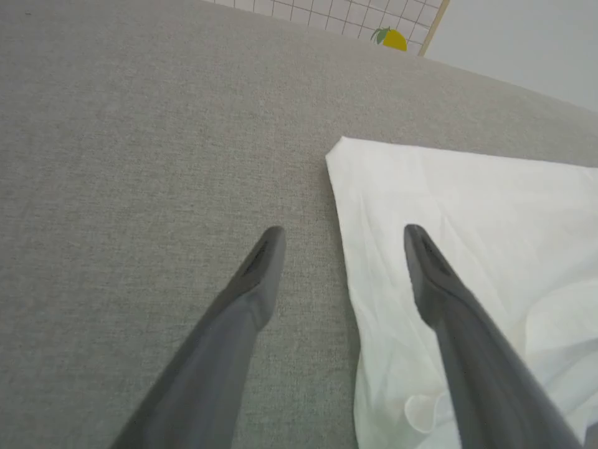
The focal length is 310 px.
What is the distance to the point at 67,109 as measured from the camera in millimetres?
207

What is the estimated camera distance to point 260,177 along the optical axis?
0.20 m

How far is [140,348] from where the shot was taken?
0.14 metres

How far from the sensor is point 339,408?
144 mm

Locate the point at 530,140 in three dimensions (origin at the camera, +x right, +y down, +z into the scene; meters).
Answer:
(0.259, -0.095, 0.311)

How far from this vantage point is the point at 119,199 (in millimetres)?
178

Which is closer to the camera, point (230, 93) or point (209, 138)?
point (209, 138)

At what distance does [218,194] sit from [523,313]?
20.6 cm

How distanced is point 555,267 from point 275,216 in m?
0.20

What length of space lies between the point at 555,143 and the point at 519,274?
9.33 inches

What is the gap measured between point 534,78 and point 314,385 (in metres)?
1.48

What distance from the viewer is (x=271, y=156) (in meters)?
0.21

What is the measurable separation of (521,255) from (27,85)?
1.184ft

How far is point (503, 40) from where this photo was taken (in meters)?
0.98

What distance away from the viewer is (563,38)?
0.96m

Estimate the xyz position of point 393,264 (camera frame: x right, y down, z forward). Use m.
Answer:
(0.055, 0.023, 0.173)

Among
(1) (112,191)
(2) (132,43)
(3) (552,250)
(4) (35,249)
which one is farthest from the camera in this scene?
(2) (132,43)

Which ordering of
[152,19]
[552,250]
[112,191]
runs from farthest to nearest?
[152,19] > [552,250] > [112,191]

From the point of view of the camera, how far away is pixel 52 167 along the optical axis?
7.09 inches

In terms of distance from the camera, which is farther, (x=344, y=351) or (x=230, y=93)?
(x=230, y=93)

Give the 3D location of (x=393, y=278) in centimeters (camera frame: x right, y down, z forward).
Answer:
(5.2, 3.0, 16.6)

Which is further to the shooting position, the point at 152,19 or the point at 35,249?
the point at 152,19

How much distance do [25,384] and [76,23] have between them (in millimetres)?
291
